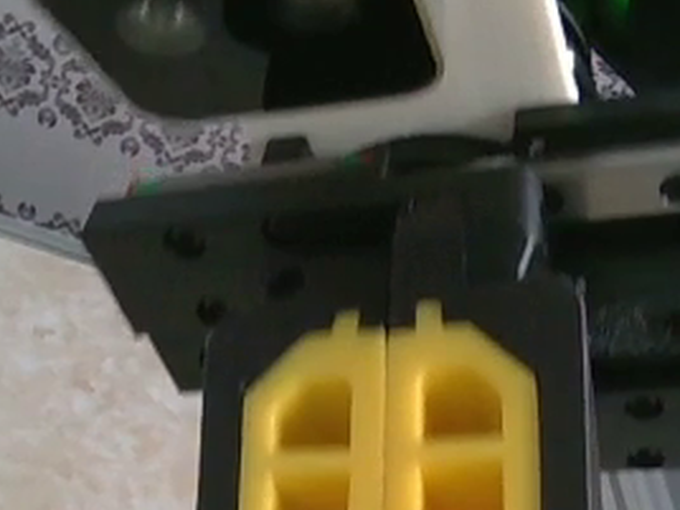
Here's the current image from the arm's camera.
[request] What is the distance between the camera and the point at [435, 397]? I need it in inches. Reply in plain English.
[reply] Along the camera's viewing axis, the point at [435, 397] is 5.1 in out.
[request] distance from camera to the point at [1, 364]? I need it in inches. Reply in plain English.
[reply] Along the camera's viewing axis, the point at [1, 364] is 22.4 in out.
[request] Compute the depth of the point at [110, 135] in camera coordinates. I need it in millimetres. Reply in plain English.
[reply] The depth of the point at [110, 135] is 727 mm.
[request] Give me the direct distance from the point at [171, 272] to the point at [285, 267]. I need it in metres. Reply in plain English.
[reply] The vector from the point at [171, 272] to the point at [285, 267] has a length of 0.019 m.
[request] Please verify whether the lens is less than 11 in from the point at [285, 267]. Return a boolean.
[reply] True
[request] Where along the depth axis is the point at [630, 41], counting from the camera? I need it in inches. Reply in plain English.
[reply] From where the picture was taken, the point at [630, 41] is about 9.1 in away.
